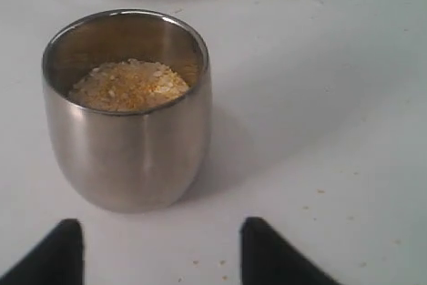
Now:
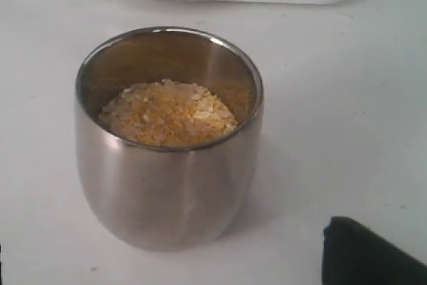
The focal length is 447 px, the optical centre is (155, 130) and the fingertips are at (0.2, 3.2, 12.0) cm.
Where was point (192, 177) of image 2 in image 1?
[147, 139]
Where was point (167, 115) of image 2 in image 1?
[131, 90]
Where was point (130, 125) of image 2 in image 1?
[97, 100]
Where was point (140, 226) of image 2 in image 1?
[107, 188]
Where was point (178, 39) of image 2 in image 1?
[137, 21]
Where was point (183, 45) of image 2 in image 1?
[142, 27]
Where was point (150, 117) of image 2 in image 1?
[115, 92]
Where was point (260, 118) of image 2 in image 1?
[208, 86]
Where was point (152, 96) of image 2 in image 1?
[118, 74]
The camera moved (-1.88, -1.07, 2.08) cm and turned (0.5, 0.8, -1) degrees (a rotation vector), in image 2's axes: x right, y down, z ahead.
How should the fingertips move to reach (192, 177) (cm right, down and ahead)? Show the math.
Same point in image 1: (147, 139)
Lens distortion: small
Without the rotation = (147, 139) rotated by (-0.5, -0.8, 1) degrees = (141, 143)
Shift in x = 141 − 192 = -51 px
Pixels from centre = 141 − 155 = -14 px
Depth = (focal length × move right − pixels from centre × move ahead) / shift = (447 × (-1.88) − (-14) × 2.08) / (-51) = (-840.36 − (-29.12)) / (-51) = -811.24 / (-51) = 15.9 cm
Right of the camera = (x − centre x) × depth / focal length = (192 − 155) × 15.9 / 447 = 1.3 cm
Down from the camera = (y − centre y) × depth / focal length = (177 − 130) × 15.9 / 447 = 1.7 cm
From the fingertips = (right, down, depth) − fingertips = (1.3, 1.7, 15.9) − (0.2, 3.2, 12.0) = (1.1, -1.5, 3.9) cm
If I closed now, would that point be between the fingertips? no
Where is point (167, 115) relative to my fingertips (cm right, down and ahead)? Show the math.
Same point in image 1: (131, 90)
Lens distortion: small
Without the rotation = (131, 90) rotated by (-0.5, -0.8, 1) degrees = (125, 93)
Shift in x = 125 − 167 = -42 px
Pixels from centre = 125 − 155 = -30 px
Depth = (focal length × move right − pixels from centre × move ahead) / shift = (447 × (-1.88) − (-30) × 2.08) / (-42) = (-840.36 − (-62.4)) / (-42) = -777.96 / (-42) = 18.5 cm
Right of the camera = (x − centre x) × depth / focal length = (167 − 155) × 18.5 / 447 = 0.5 cm
Down from the camera = (y − centre y) × depth / focal length = (115 − 130) × 18.5 / 447 = -0.6 cm
From the fingertips = (right, down, depth) − fingertips = (0.5, -0.6, 18.5) − (0.2, 3.2, 12.0) = (0.3, -3.8, 6.5) cm
If I closed now, would that point be between the fingertips? no
